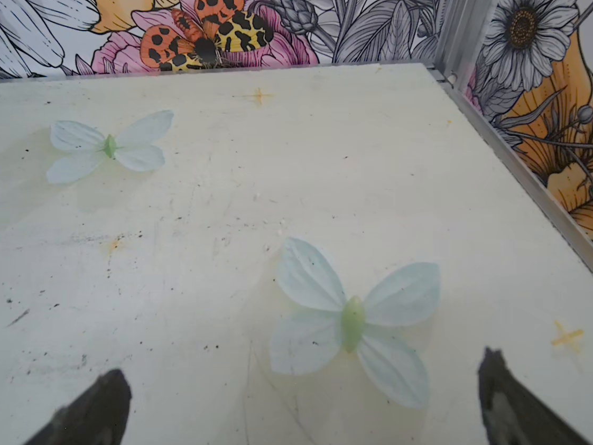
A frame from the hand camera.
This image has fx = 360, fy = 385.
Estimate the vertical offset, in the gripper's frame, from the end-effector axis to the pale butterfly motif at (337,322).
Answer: Down 0.071 m.
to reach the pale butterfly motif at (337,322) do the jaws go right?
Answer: Yes.
